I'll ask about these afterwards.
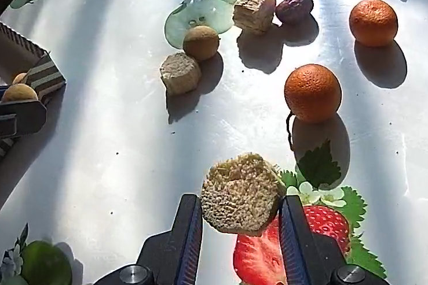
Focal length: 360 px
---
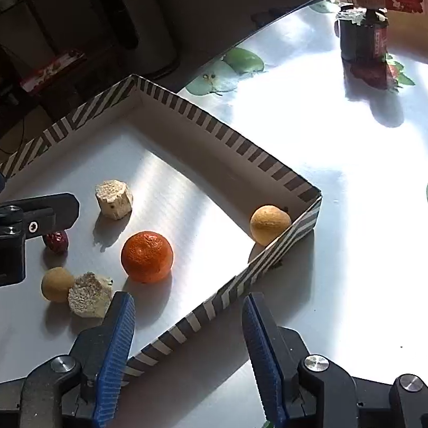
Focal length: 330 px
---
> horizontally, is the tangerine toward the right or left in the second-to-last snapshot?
right
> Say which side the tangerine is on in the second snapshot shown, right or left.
left
